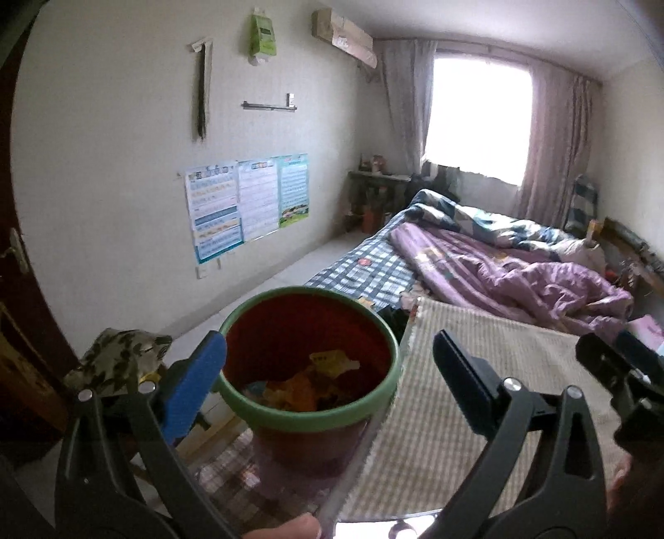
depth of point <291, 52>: 146 centimeters
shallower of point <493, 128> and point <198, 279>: point <198, 279>
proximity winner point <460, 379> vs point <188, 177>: point <460, 379>
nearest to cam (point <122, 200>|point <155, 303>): point <122, 200>
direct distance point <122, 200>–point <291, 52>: 158 centimeters
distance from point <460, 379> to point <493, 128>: 299 centimeters
